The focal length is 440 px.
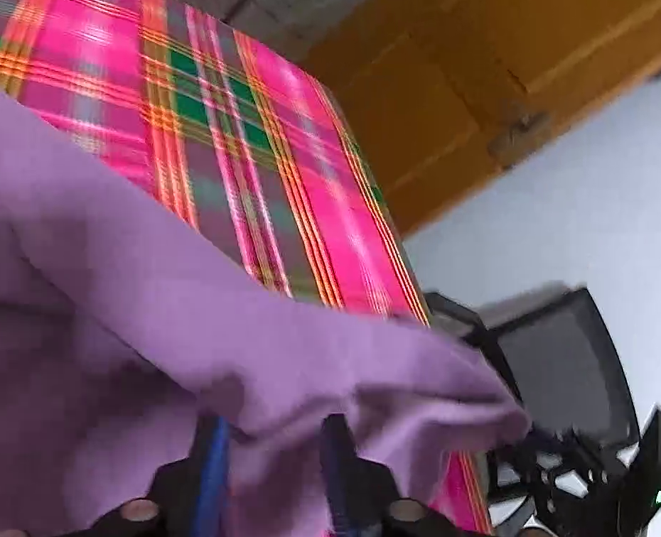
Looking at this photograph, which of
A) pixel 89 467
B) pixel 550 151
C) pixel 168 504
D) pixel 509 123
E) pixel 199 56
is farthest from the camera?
pixel 550 151

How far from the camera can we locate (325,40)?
5.572ft

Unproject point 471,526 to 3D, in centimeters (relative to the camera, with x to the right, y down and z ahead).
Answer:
(14.7, 24.7, 35.7)

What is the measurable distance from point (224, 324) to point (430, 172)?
1044mm

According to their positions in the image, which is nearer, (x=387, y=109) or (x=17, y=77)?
(x=17, y=77)

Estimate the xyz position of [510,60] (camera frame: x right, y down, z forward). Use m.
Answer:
(0.508, -0.576, 1.031)

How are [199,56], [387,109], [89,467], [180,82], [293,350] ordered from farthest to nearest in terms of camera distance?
1. [387,109]
2. [199,56]
3. [180,82]
4. [293,350]
5. [89,467]

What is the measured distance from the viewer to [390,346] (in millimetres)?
249

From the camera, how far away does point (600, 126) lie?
40.32 inches

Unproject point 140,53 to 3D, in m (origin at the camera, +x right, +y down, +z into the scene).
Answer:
(-0.172, -0.210, 0.349)

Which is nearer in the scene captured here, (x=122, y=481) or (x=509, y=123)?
(x=122, y=481)

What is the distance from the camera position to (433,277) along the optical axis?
1.31 metres

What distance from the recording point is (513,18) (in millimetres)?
1050

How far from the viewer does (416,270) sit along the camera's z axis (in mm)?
1353

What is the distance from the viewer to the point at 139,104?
1.022 feet

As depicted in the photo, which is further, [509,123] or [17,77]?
[509,123]

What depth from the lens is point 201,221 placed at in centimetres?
29.7

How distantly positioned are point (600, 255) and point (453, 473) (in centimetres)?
89.9

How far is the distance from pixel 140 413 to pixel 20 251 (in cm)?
9.6

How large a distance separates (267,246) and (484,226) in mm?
1036

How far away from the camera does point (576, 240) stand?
3.456ft

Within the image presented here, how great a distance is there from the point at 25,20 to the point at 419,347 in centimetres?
40.7

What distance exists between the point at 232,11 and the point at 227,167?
1510 mm
